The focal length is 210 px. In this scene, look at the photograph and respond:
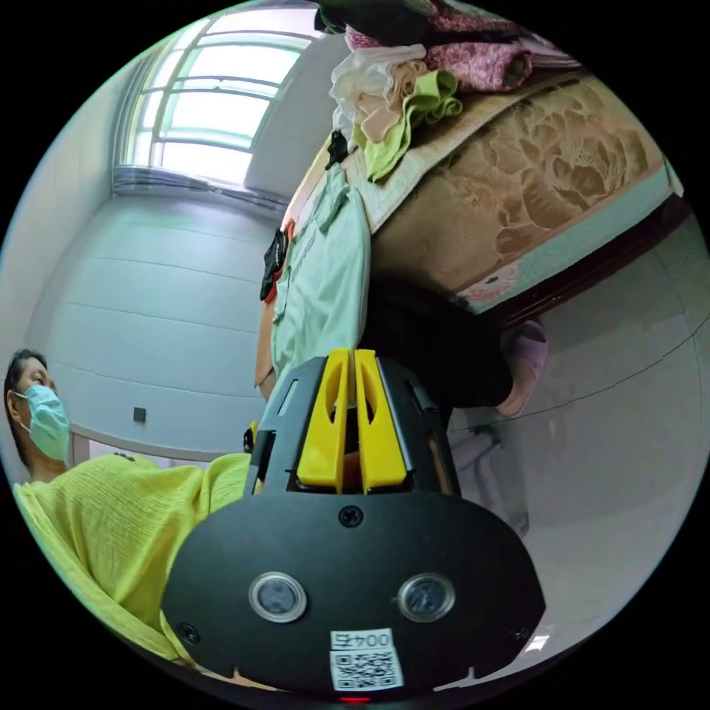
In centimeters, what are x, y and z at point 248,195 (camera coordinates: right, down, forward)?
(-129.2, -197.6, 176.9)

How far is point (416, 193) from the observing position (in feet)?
0.634

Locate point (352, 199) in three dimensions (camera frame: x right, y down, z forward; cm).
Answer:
(-0.9, -30.5, 31.7)

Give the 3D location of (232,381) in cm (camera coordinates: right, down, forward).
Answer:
(-100.6, 15.5, 148.9)

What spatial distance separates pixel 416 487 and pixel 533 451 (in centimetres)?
66.3

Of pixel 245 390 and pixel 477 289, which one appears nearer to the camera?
pixel 477 289

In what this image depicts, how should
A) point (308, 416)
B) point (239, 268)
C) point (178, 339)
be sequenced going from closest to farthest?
point (308, 416)
point (178, 339)
point (239, 268)

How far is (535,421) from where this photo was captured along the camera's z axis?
0.450m

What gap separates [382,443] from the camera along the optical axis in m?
0.069

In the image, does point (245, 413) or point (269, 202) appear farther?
point (269, 202)

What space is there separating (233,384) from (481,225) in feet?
5.791

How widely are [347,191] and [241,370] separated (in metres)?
1.583

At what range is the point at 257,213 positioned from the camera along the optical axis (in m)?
2.026

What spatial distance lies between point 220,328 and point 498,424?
1.964 meters

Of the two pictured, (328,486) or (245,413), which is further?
(245,413)

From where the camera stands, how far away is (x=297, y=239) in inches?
29.15

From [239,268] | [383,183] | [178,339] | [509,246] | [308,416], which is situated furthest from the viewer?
[239,268]

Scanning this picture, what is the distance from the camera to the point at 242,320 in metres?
1.664

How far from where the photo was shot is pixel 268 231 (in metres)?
2.087

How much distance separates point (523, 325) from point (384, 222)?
1.728 feet

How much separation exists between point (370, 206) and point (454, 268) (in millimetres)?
166

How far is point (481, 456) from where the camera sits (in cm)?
47.4

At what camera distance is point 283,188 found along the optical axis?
1.819 meters
